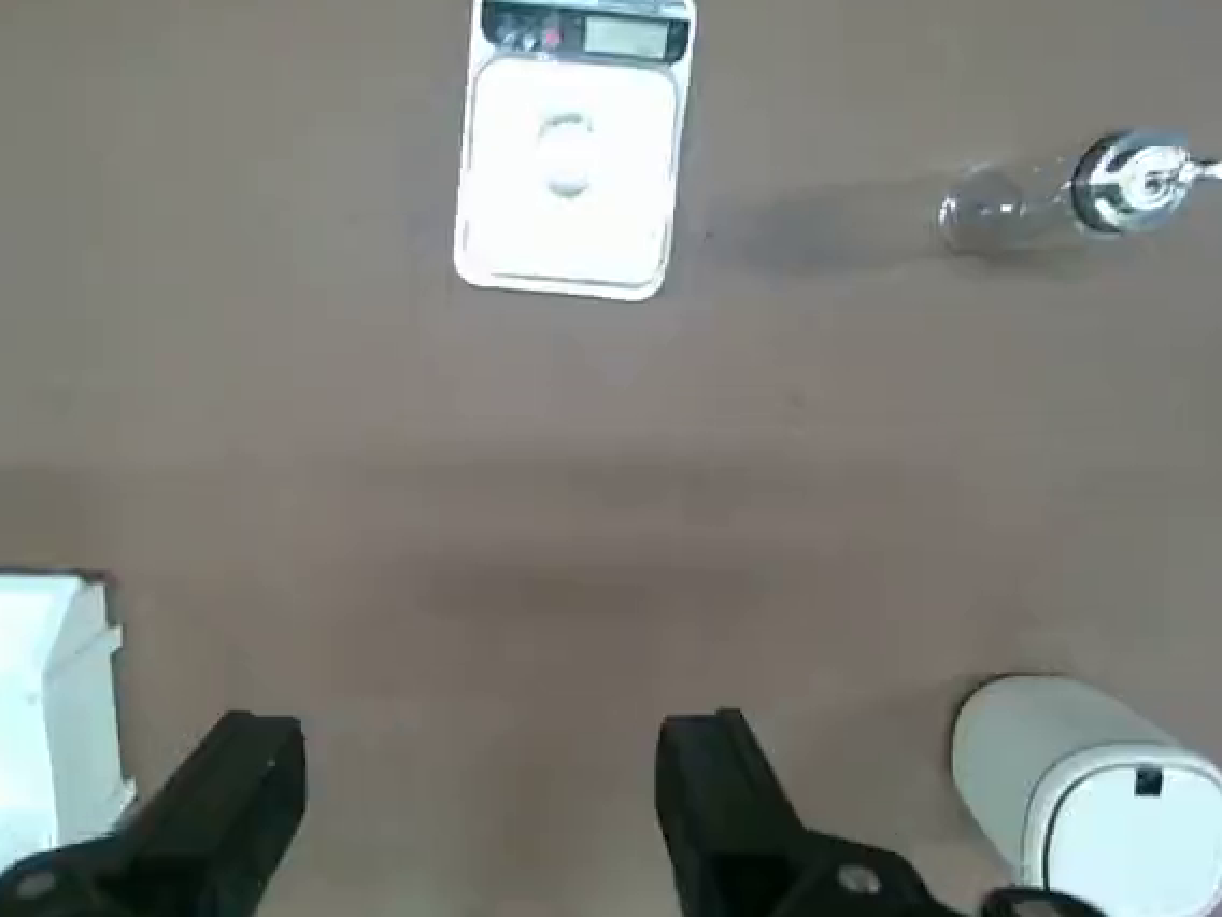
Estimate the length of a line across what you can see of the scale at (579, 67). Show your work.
True size ≈ 14.3 cm
Edge pixels: (466, 124), (678, 144)
Apparent size = √((678 - 466)² + (144 - 124)²) = 213 px
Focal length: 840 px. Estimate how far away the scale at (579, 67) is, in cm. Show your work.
Depth = focal length · true size / apparent size = 840 · 14.3 / 213 = 56.4 cm
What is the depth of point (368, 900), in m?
0.713
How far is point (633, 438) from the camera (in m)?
0.628
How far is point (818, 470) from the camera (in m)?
0.631
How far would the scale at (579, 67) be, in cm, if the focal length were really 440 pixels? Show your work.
Depth = focal length · true size / apparent size = 440 · 14.3 / 213 = 29.5 cm
